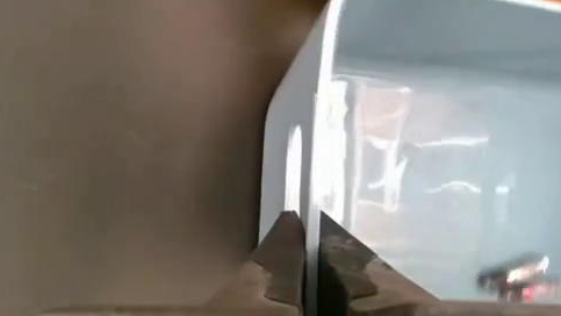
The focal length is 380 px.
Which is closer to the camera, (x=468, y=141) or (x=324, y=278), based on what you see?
(x=324, y=278)

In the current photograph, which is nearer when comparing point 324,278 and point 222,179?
point 324,278

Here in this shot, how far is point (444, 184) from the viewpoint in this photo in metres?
0.234

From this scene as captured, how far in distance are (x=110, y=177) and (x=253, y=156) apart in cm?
7.5

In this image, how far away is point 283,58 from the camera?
0.208 meters

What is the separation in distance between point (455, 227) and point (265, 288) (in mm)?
208

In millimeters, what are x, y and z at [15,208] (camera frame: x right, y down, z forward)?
(-130, 25, 176)

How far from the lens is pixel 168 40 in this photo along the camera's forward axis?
0.193 meters

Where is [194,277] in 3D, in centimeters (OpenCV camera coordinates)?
(-4.6, 6.4, 19.9)

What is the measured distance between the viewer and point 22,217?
0.580ft

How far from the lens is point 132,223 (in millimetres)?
191

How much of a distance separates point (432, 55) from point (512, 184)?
108 mm

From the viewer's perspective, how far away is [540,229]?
257 mm

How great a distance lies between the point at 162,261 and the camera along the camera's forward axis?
0.638 ft

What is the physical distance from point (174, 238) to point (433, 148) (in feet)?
0.522

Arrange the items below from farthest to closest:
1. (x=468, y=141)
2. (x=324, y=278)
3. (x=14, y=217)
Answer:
1. (x=468, y=141)
2. (x=14, y=217)
3. (x=324, y=278)

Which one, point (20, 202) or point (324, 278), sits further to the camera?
point (20, 202)

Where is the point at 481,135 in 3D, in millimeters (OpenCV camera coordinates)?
(124, -14, 239)

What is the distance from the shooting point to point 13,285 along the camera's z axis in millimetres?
175

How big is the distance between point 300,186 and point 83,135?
137 mm

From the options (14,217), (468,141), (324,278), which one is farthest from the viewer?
(468,141)

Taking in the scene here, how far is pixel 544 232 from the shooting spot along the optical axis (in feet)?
0.845
